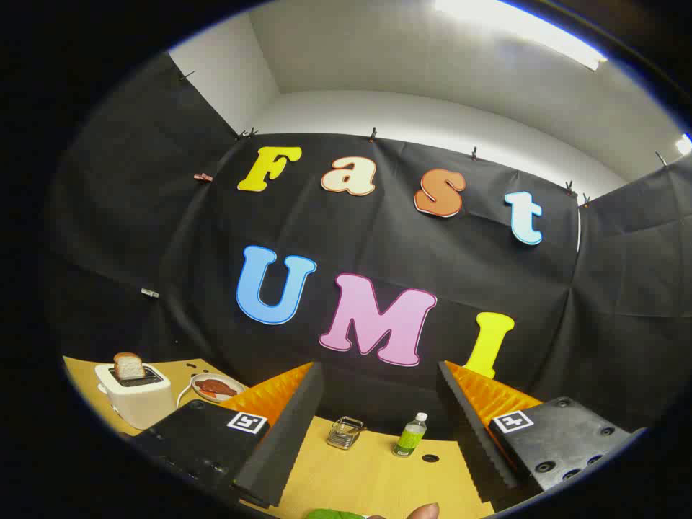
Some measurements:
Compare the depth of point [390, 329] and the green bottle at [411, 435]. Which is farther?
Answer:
point [390, 329]
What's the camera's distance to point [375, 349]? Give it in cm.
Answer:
approx. 70.8 centimeters
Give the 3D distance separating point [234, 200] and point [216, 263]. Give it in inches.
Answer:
approx. 13.7 inches
